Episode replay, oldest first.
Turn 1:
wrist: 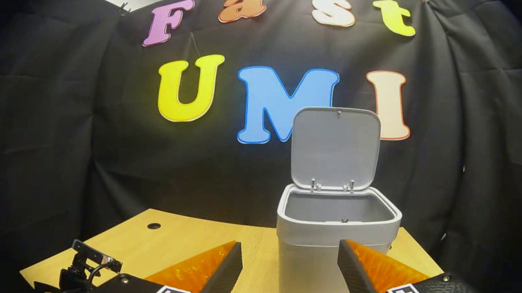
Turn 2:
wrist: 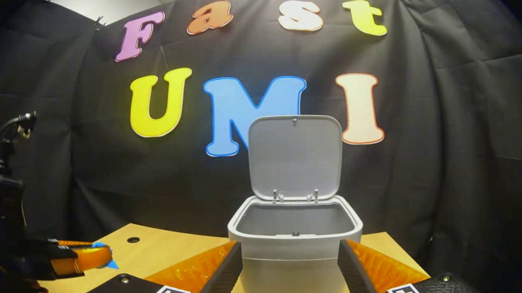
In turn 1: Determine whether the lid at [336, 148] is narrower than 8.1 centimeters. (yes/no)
no
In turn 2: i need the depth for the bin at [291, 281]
26 centimeters
